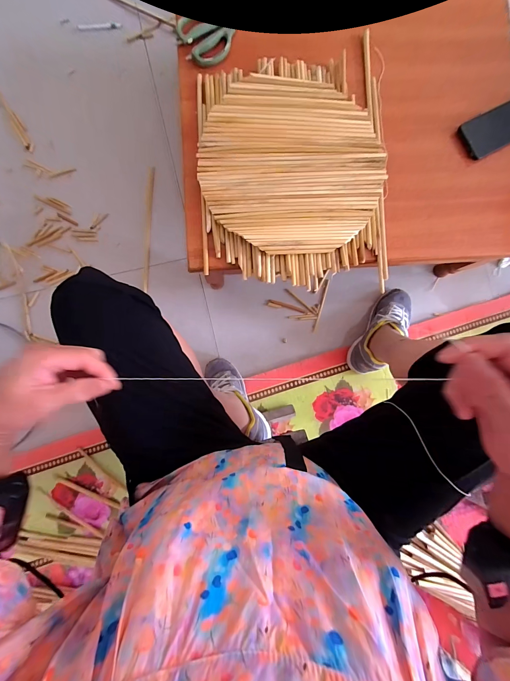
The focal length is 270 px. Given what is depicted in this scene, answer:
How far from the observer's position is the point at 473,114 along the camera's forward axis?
55.9 centimetres

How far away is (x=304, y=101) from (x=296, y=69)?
0.077 metres

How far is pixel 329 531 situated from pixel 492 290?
87.1cm

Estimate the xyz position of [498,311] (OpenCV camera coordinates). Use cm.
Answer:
(67.8, -8.0, 76.5)

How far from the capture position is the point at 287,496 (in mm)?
294

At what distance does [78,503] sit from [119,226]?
2.386ft

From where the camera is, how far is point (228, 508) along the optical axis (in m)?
0.268

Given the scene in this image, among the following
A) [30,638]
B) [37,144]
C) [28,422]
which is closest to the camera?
[30,638]

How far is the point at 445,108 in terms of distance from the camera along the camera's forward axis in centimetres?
56.1

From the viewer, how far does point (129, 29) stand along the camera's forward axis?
78.3 centimetres

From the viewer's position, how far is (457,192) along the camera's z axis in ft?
1.773

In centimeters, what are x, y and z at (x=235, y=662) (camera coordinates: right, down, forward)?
(-1.1, 18.2, 15.6)

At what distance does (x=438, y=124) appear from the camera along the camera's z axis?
55.7 cm

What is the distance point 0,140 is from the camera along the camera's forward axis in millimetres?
770

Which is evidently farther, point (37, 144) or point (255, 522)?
point (37, 144)

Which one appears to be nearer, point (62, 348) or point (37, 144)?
point (62, 348)

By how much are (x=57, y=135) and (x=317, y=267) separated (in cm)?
85.2

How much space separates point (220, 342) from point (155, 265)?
274 mm

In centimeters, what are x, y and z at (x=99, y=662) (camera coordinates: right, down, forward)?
(-9.3, 19.2, 16.5)

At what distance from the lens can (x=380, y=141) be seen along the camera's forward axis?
1.757 ft

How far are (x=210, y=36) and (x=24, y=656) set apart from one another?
2.863ft

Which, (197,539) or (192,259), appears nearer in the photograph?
(197,539)

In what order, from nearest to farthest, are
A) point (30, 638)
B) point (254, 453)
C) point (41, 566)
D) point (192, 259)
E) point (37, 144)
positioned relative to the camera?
1. point (30, 638)
2. point (254, 453)
3. point (192, 259)
4. point (41, 566)
5. point (37, 144)
